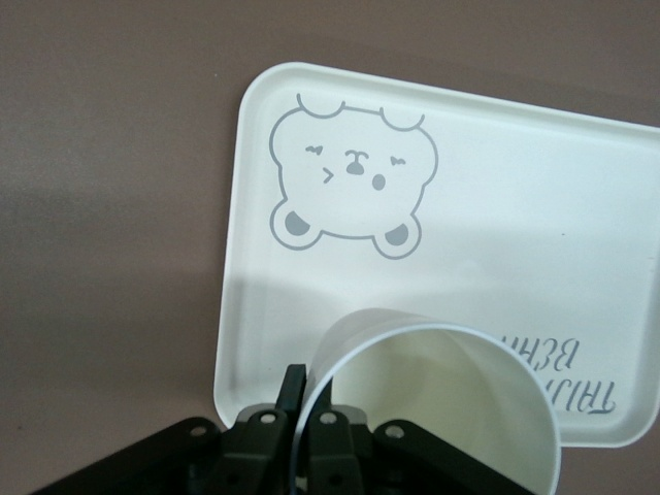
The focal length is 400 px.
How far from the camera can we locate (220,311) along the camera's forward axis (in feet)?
0.779

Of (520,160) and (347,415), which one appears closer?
(347,415)

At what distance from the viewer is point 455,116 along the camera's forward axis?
246 millimetres

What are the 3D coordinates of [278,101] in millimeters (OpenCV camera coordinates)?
(-31, -86, 227)

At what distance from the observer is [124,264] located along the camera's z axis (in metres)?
0.226

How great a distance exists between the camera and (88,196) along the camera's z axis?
21.9 cm

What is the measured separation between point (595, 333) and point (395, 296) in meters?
0.151

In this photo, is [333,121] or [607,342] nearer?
[333,121]

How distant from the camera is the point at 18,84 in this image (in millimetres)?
208

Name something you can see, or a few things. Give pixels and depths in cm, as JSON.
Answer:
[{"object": "tray", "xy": [495, 206], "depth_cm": 25.6}]

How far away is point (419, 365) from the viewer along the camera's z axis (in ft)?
0.710

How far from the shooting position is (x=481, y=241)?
0.844ft

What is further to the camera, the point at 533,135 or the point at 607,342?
the point at 607,342

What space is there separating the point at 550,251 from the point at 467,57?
13.7 centimetres

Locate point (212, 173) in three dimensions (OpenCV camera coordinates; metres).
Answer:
(-0.069, -0.045, 0.229)

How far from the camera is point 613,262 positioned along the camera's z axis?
0.903 ft

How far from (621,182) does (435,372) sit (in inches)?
7.56

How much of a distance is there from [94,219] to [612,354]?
35.0 cm
